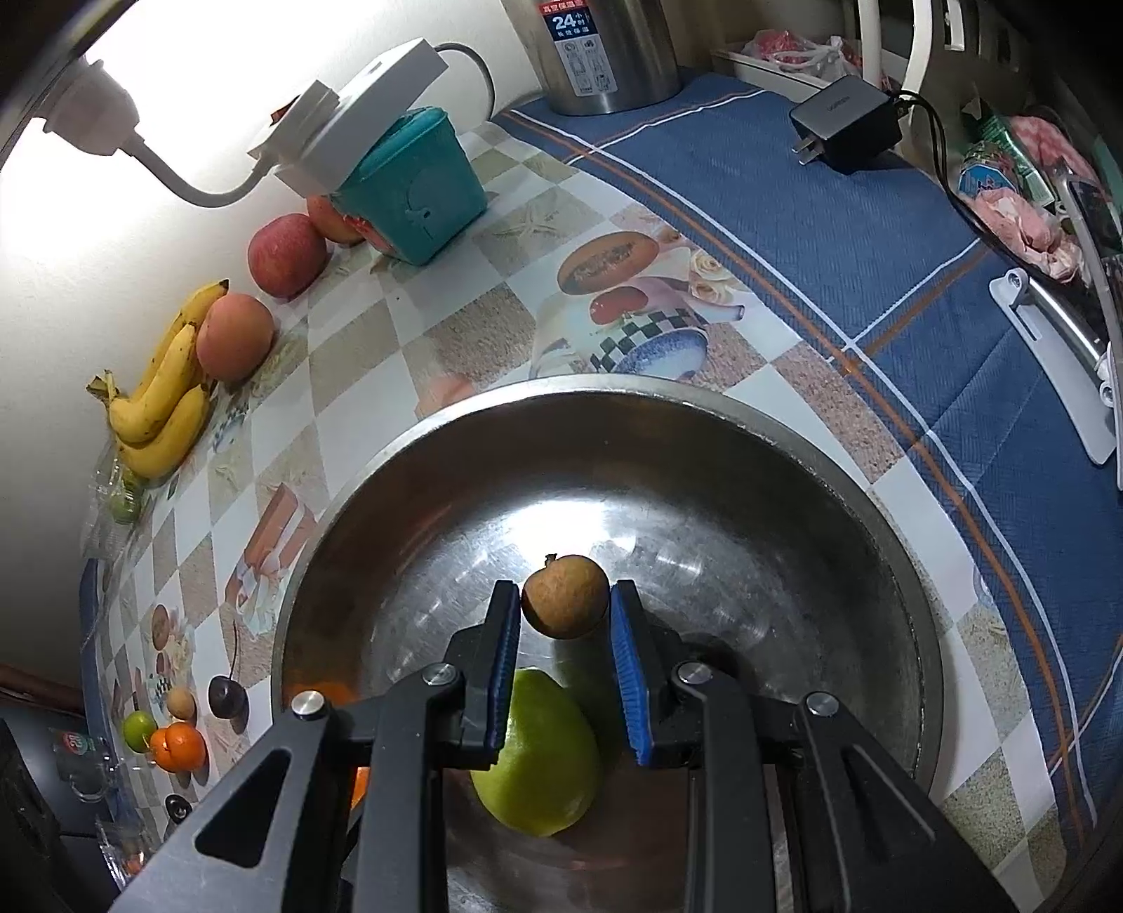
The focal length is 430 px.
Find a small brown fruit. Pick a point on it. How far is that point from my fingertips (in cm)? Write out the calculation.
Where the fingertips would meet: pixel (562, 601), depth ≈ 12.9 cm
Small brown fruit: pixel (566, 595), depth ≈ 11.5 cm
Ahead = object depth - fingertip depth = 11.5 - 12.9 = -1.4 cm
Right of the fingertips ≈ 0.1 cm
Down from the fingertips ≈ -0.6 cm
Distance = √(ahead² + right² + down²) = √((-1.4)² + 0.1² + (-0.6)²) = 1.5 cm
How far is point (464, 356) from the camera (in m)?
0.199
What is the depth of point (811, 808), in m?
0.045
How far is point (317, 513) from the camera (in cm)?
19.8
